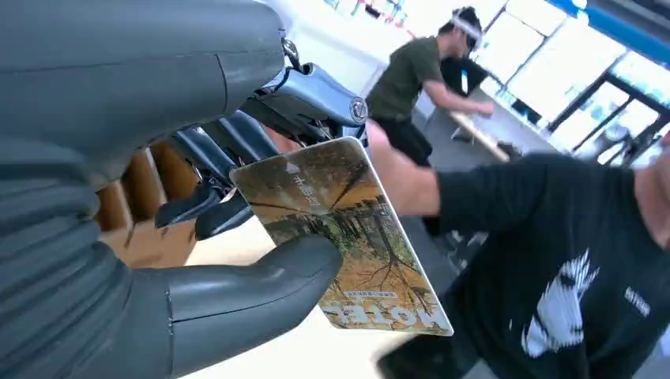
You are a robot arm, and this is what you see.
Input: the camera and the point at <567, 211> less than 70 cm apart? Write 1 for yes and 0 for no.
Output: 1
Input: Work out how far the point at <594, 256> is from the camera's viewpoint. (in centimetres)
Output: 49.4 cm or so.
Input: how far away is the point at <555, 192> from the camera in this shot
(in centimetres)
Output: Close to 51.8 cm.
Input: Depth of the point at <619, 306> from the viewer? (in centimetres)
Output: The depth is 48.6 cm.
